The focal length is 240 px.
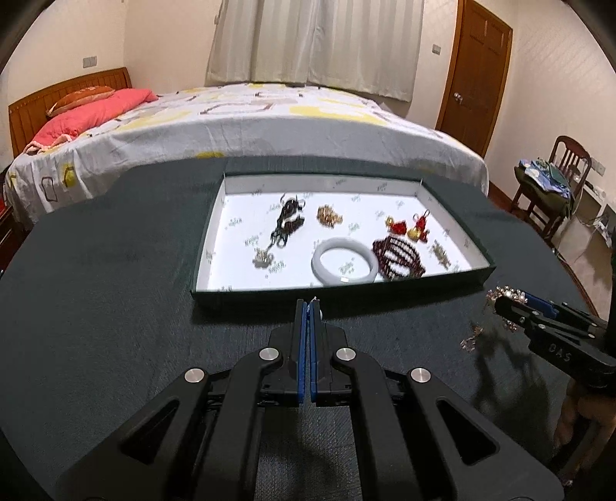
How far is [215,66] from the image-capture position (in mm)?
1328

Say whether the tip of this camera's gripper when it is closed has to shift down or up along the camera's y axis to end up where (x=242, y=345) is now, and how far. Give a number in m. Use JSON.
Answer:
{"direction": "down", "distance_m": 0.041}

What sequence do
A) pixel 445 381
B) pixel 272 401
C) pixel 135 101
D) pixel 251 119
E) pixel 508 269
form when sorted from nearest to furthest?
1. pixel 272 401
2. pixel 445 381
3. pixel 508 269
4. pixel 251 119
5. pixel 135 101

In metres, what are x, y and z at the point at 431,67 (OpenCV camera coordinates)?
(1.074, -1.589, 1.412)

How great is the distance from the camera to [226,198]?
0.321 m

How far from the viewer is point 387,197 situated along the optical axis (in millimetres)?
368

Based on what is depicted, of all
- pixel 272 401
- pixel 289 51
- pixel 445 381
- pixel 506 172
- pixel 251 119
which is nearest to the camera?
pixel 272 401

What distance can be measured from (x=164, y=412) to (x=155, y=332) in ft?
0.488

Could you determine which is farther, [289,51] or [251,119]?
[289,51]

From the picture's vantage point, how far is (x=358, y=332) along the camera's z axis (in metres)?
0.192

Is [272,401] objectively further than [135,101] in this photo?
No

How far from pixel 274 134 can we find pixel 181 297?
1.458ft

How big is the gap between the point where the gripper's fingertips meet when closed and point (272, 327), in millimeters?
71

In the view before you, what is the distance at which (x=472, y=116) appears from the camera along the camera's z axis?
168.1cm

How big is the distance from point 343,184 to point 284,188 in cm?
9.0

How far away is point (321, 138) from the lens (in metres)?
0.520

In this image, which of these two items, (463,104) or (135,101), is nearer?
(135,101)

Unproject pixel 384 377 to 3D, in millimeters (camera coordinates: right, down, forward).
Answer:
(25, 41, 66)

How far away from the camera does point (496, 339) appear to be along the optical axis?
184 millimetres

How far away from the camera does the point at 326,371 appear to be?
0.243ft

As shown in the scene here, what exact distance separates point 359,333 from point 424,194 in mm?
283

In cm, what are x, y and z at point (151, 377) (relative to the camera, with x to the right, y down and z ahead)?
(-12.3, 10.0, 13.5)

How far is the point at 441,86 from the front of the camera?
1.538 meters

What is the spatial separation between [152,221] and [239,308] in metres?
0.202

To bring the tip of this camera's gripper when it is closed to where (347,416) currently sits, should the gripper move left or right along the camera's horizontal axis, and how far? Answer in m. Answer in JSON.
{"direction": "right", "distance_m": 0.028}

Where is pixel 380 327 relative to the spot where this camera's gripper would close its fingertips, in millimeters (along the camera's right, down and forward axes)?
(65, 35, 66)

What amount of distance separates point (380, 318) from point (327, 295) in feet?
0.194
